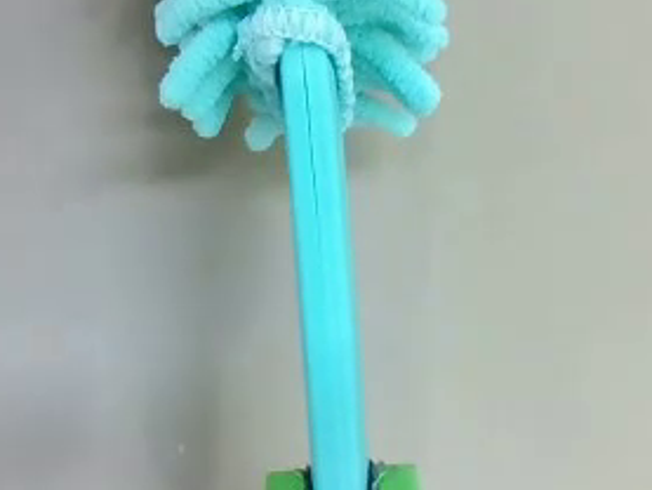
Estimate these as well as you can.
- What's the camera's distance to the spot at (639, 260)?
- About 28.0 cm.
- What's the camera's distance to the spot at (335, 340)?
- About 13.9 cm.
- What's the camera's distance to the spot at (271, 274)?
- About 23.6 cm.
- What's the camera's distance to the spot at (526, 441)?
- About 25.3 cm.
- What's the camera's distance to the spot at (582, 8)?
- About 29.2 cm.
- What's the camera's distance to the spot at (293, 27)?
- About 14.7 cm.
